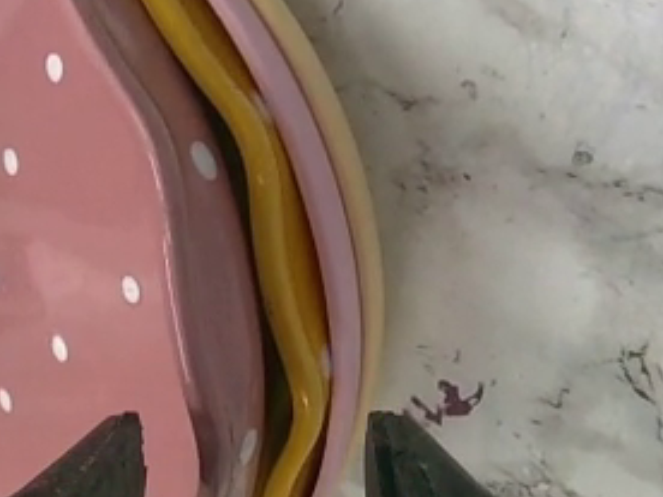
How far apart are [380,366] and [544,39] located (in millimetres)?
89

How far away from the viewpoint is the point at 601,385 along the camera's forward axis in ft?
0.664

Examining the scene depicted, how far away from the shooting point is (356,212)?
181mm

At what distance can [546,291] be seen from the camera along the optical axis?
20.2cm

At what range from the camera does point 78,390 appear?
218 millimetres

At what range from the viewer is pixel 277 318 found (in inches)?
6.81

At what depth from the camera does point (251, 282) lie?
6.91 inches

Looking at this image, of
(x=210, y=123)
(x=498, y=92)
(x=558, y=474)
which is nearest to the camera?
(x=210, y=123)

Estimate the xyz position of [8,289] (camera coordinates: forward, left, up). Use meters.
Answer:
(0.228, 0.079, -0.010)

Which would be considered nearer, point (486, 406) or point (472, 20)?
point (472, 20)

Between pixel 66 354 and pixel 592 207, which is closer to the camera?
pixel 592 207

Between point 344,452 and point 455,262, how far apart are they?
0.165ft

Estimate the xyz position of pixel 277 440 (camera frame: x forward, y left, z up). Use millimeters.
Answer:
(185, 11, -38)

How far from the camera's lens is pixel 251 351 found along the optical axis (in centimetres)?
17.5

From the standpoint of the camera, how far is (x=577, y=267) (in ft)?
0.645

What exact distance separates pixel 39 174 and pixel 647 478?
0.149 meters

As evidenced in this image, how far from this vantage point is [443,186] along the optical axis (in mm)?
207

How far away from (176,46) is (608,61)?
8.0 cm

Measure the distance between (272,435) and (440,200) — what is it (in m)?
0.064

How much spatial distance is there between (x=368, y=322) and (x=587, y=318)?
0.159 feet

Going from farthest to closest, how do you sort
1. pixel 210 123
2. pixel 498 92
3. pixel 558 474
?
pixel 558 474 > pixel 498 92 > pixel 210 123

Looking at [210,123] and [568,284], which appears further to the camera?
[568,284]

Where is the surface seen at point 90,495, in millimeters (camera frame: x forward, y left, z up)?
(108, 28, -29)
